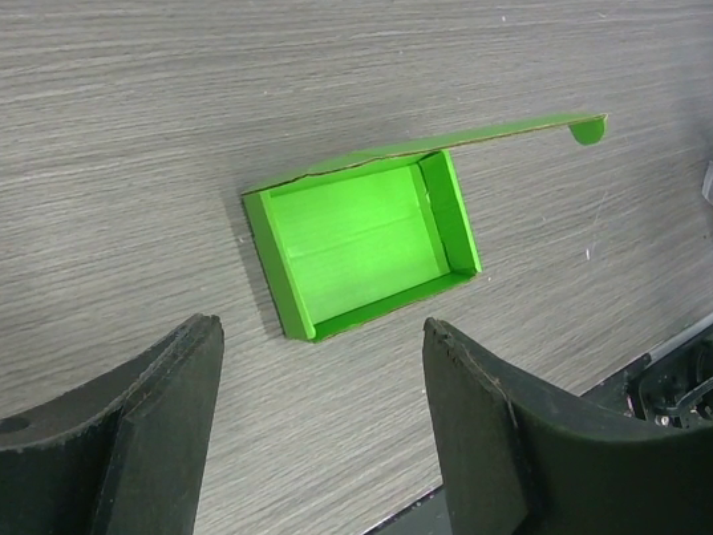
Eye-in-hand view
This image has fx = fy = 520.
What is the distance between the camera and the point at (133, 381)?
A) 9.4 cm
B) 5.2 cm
A
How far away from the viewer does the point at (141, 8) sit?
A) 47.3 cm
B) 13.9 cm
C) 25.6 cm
C
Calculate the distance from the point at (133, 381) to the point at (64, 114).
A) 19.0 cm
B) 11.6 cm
A
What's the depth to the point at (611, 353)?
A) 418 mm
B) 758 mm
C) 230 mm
A
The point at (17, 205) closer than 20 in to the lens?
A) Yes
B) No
A
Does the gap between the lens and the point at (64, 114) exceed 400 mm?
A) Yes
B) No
B
